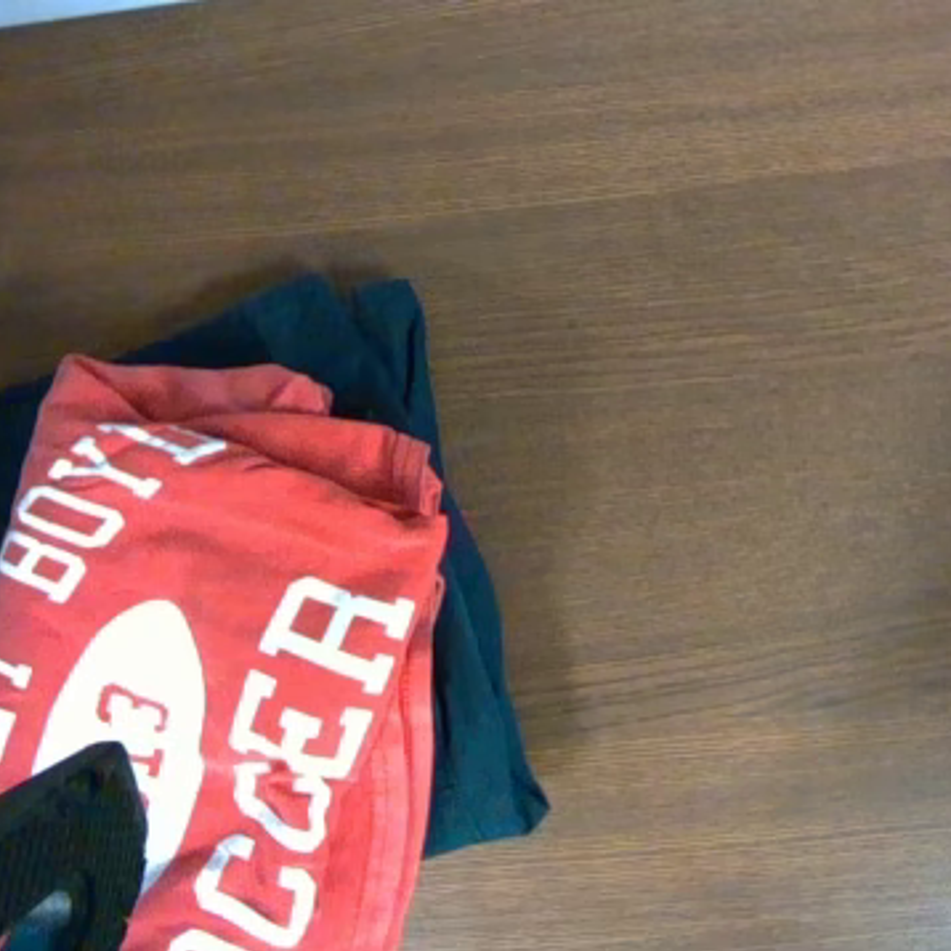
How far past the fingertips, in the pointing direction, is the dark garment @ [378, 346]? Report lengths in mm. No need to be exact.
Answer:
About 345 mm.
The dark garment @ [378, 346], left of the hand or right of it?
Answer:
left
